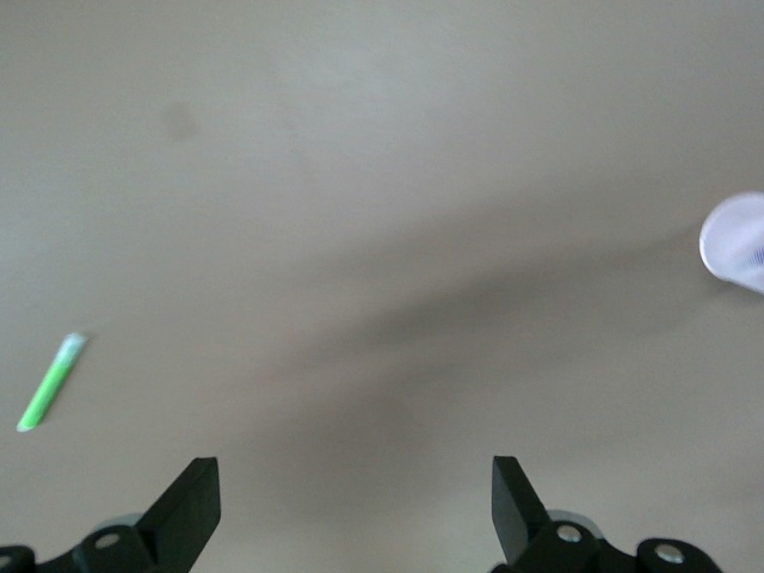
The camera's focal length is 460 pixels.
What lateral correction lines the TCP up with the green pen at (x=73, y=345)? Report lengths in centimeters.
31.7 cm left
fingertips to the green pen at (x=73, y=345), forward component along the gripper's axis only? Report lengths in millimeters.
314 mm
